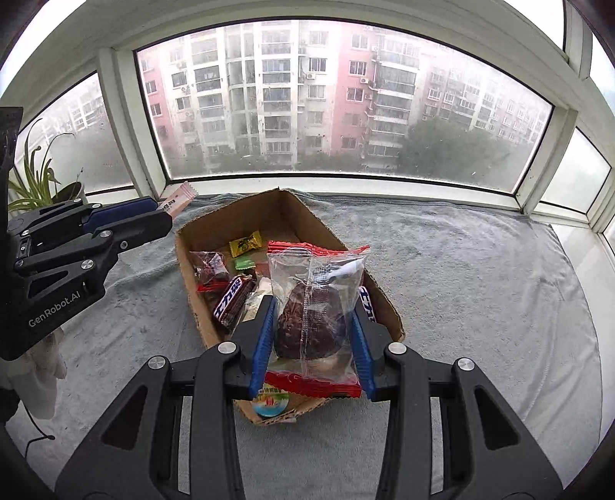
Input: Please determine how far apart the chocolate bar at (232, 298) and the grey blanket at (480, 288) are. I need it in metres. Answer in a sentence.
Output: In the real scene, the chocolate bar at (232, 298) and the grey blanket at (480, 288) are separated by 0.349 metres, point to point.
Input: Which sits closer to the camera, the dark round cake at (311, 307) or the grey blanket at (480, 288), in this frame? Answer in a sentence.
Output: Looking at the dark round cake at (311, 307) and the grey blanket at (480, 288), the camera sits closer to the dark round cake.
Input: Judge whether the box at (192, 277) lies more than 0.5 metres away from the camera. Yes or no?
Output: no
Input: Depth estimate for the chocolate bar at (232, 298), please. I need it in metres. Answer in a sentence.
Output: The chocolate bar at (232, 298) is at a depth of 0.237 metres.
